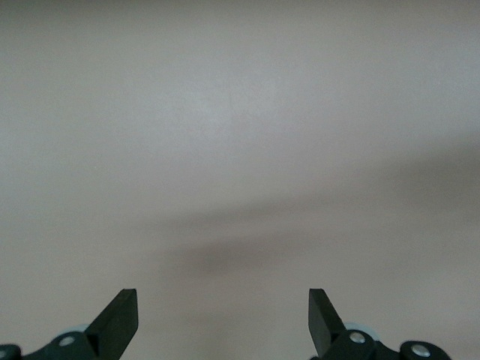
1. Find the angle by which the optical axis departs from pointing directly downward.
6 deg.
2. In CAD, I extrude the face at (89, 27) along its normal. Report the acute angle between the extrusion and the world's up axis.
0 deg.
